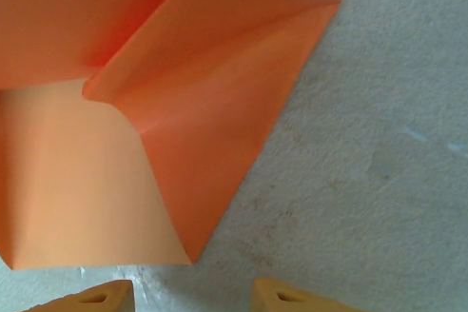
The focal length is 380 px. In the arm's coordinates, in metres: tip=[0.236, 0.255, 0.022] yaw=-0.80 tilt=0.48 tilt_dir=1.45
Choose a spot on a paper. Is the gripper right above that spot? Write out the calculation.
Paper: at (69, 173)
Spot straight below the gripper: (205, 280)
Error right in the image ≈ -0.042 m
Error up in the image ≈ 0.028 m
Image right, in the arm's axes = (cos(yaw), sin(yaw)) = (cos(-0.80), sin(-0.80)) = (0.697, -0.717)
Image up, in the arm's axes = (-sin(yaw), cos(yaw)) = (0.717, 0.697)
Move = error right × image right + error up × image up = -0.042 × (0.697, -0.717) + 0.028 × (0.717, 0.697) = (-0.009, 0.050) m
Target = tip + move = (0.236, 0.255) + (-0.009, 0.050) = (0.227, 0.305) m
Distance to move = √((-0.009)² + 0.050²) = 0.051 m
Lined up (within 0.02 m)? 0.051 ≥ 0.02, so no
